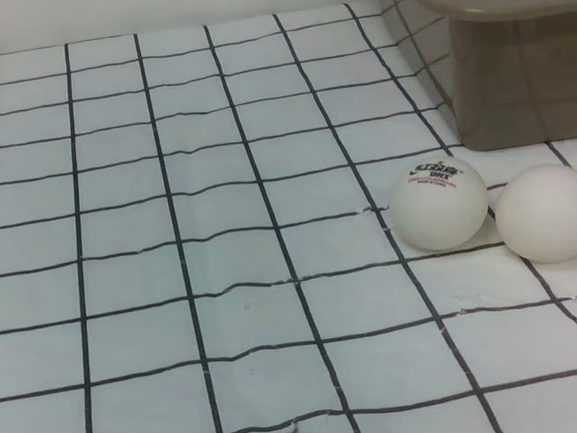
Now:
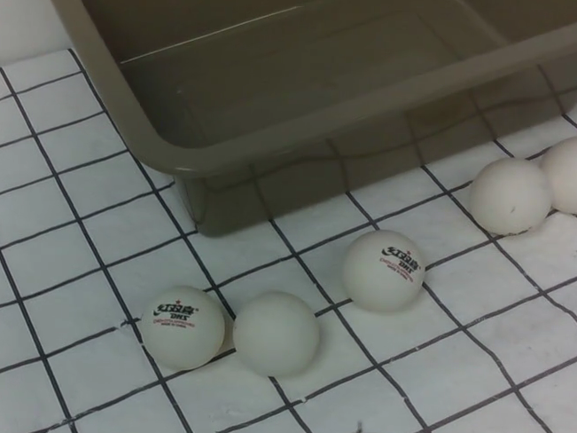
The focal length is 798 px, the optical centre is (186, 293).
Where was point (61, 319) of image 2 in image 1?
[300, 201]
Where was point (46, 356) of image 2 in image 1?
[279, 227]
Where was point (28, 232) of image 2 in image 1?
[278, 132]
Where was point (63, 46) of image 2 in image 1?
[338, 1]
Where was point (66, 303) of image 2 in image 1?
[307, 188]
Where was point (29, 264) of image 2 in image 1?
[274, 156]
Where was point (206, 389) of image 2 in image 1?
[455, 274]
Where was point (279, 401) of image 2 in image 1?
[543, 295]
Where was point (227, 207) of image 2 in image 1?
[503, 102]
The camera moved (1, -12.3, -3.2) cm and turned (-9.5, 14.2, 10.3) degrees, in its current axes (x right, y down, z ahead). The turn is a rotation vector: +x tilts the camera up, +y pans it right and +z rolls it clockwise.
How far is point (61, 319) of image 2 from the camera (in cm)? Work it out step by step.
Same point in image 1: (300, 201)
Lens distortion: small
Corrected for the turn = (300, 201) rotated by (9.5, -14.2, -10.3) degrees = (71, 62)
Parallax in y = 62 - 319 = -257 px
Pixels from centre = 62 - 293 = -231 px
Depth = (focal length · move down - pixels from centre · move ahead) / parallax = (798 · (-12.3) - (-231) · (-3.2)) / (-257) = (-9815.4 - 739.2) / (-257) = -10554.6 / (-257) = 41.1 cm
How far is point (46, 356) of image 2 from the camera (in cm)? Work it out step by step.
Same point in image 1: (279, 227)
Lens distortion: small
Corrected for the turn = (279, 227) rotated by (9.5, -14.2, -10.3) degrees = (55, 92)
Parallax in y = 92 - 356 = -264 px
Pixels from centre = 92 - 293 = -201 px
Depth = (focal length · move down - pixels from centre · move ahead) / parallax = (798 · (-12.3) - (-201) · (-3.2)) / (-264) = (-9815.4 - 643.2) / (-264) = -10458.6 / (-264) = 39.6 cm
